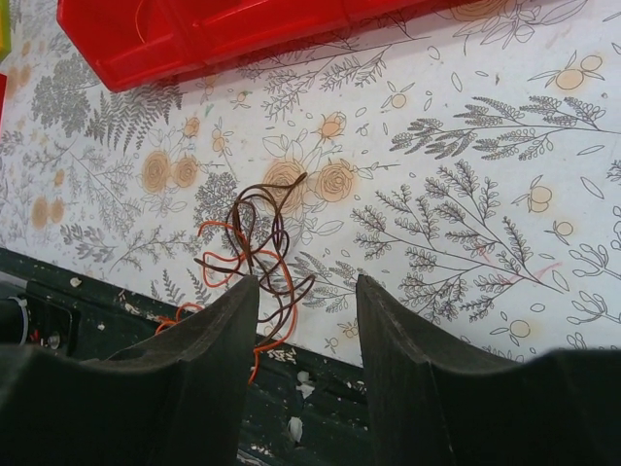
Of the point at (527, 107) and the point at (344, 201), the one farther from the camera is the point at (344, 201).
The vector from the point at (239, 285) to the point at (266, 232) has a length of 0.153 meters.
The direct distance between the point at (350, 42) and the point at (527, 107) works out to 0.123 meters.
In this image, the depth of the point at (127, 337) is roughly 0.362 meters.
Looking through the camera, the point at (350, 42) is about 0.260 meters away.
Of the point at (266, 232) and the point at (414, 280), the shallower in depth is the point at (414, 280).
